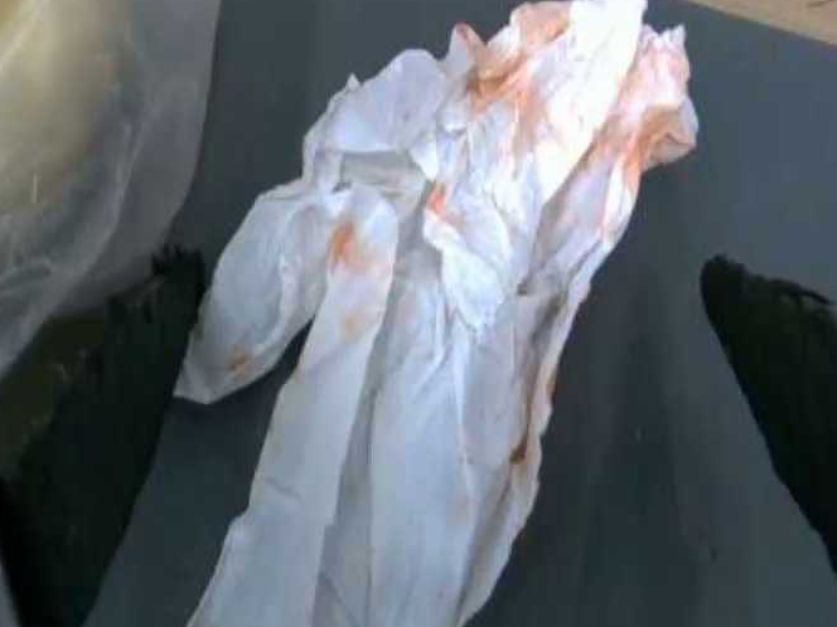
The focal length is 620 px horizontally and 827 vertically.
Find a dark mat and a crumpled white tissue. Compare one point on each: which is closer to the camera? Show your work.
Dark mat: pixel (809, 184), depth ≈ 16.1 cm
Crumpled white tissue: pixel (443, 322), depth ≈ 11.0 cm
Comparison: 11.0 < 16.1
Answer: crumpled white tissue
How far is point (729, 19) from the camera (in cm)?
18.0
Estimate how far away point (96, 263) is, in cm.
9.9
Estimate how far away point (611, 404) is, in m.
0.13
